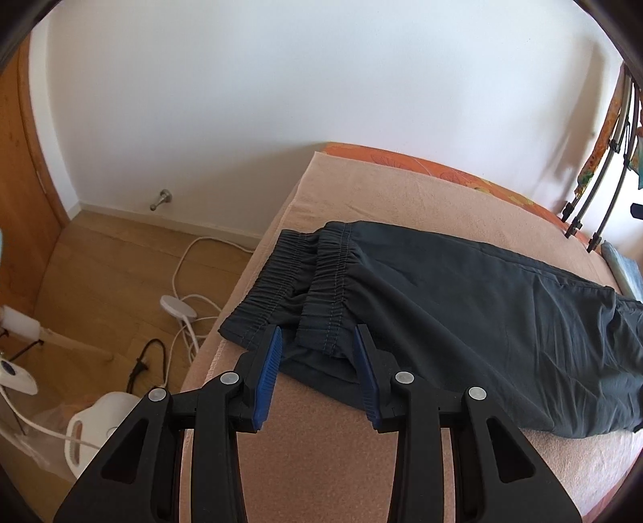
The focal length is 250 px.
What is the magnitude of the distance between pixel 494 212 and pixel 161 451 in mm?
435

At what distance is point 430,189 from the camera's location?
1.063 ft

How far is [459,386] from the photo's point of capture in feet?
0.43

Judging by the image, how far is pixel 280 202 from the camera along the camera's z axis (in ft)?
1.91

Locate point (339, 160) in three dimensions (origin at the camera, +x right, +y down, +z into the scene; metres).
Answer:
(0.036, -0.169, 0.363)

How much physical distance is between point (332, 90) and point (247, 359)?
0.45m

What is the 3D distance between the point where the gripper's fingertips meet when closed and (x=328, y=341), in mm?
19

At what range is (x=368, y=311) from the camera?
156 millimetres

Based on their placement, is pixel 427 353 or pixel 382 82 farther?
pixel 382 82

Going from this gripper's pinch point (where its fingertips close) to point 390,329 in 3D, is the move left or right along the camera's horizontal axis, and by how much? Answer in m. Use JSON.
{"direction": "right", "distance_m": 0.047}

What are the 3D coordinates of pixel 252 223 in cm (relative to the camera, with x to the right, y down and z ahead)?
(-17.5, -12.0, 65.1)

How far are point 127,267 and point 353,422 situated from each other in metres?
0.80

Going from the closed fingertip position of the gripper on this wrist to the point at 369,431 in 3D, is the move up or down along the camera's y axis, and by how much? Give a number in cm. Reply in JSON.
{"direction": "down", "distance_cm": 6.6}

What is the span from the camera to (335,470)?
0.358ft

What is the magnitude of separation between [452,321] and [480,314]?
35mm

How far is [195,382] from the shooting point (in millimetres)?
140

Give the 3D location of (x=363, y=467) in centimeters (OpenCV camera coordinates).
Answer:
(2.8, 11.9, 11.0)

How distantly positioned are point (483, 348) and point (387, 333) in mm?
87

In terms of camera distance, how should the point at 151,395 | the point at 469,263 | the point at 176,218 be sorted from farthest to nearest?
1. the point at 176,218
2. the point at 469,263
3. the point at 151,395

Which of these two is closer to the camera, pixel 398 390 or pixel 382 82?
pixel 398 390

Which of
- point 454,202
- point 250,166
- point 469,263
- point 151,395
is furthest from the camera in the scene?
point 250,166

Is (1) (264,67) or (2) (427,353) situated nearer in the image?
(2) (427,353)

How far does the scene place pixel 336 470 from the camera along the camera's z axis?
10.9 cm

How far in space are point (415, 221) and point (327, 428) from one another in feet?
0.76

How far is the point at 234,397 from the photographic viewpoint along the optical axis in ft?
0.23

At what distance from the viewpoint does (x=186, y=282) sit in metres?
0.61

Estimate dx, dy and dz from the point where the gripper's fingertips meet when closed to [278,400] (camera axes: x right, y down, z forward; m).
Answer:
(-0.024, 0.048, 0.007)
